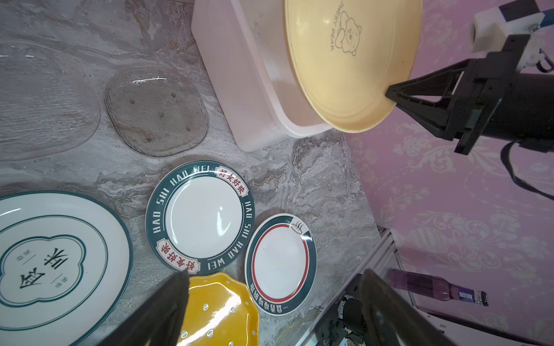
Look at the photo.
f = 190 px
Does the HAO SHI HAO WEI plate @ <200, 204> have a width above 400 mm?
no
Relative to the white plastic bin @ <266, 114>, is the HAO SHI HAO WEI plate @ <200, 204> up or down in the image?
down
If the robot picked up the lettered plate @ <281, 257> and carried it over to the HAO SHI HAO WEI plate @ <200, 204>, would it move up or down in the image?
up
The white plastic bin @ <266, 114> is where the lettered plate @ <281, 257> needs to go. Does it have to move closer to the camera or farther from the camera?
closer
